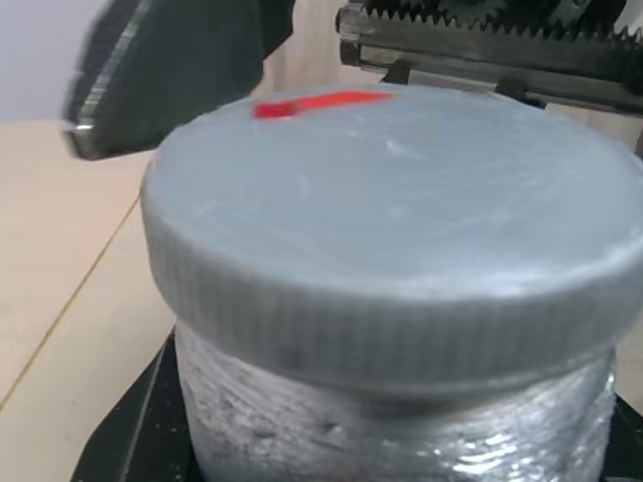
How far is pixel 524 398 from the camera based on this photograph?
0.174ft

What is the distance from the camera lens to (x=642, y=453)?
0.06 m

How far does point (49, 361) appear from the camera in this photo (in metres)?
0.32

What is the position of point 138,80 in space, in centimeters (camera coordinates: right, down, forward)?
(-2.2, -1.9, 7.0)

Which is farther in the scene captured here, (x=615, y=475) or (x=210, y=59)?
(x=210, y=59)

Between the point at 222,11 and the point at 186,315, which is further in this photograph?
the point at 222,11

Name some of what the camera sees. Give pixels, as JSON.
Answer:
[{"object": "grey lid", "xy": [402, 229]}]

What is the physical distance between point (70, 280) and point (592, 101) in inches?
13.55

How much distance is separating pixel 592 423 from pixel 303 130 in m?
0.04

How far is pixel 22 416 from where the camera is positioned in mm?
282

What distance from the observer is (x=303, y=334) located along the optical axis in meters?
0.05

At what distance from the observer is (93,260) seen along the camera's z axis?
1.288ft

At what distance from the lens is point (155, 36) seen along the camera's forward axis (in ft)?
0.24

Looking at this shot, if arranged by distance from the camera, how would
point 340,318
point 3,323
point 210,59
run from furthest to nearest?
point 3,323 > point 210,59 > point 340,318

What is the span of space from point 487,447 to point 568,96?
0.264 ft

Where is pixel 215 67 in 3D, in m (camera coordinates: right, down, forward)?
(-0.016, -0.026, 0.088)

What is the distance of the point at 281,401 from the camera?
53 mm
